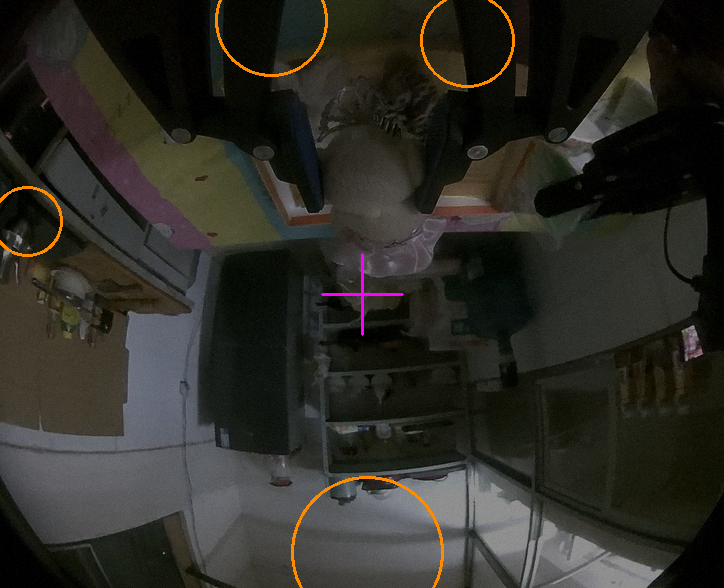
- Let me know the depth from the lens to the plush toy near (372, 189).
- Roughly 109 millimetres.
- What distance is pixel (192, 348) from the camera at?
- Roughly 1662 millimetres.
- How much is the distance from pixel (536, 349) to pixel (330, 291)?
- Roughly 1469 millimetres.
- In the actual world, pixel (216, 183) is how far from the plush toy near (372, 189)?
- Roughly 290 millimetres.
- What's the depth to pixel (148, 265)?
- Roughly 745 millimetres.
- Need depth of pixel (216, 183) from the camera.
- Roughly 305 millimetres.
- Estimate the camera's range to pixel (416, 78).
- Roughly 176 millimetres.
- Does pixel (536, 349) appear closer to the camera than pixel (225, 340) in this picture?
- Yes.
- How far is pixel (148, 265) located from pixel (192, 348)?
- Roughly 1175 millimetres.
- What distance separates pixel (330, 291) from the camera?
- Roughly 2040 millimetres.
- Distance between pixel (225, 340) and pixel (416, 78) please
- Roughly 1993 millimetres.
